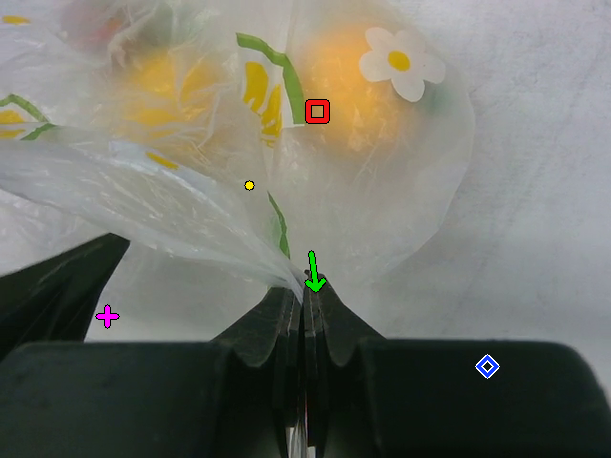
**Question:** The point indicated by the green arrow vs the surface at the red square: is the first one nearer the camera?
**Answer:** yes

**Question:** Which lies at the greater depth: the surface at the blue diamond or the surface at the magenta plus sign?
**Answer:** the surface at the magenta plus sign

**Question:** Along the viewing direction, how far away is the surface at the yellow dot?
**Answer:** roughly 10.5 in

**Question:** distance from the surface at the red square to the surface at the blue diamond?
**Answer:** roughly 9.4 in

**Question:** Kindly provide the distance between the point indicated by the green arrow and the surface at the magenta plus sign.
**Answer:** roughly 10.8 in

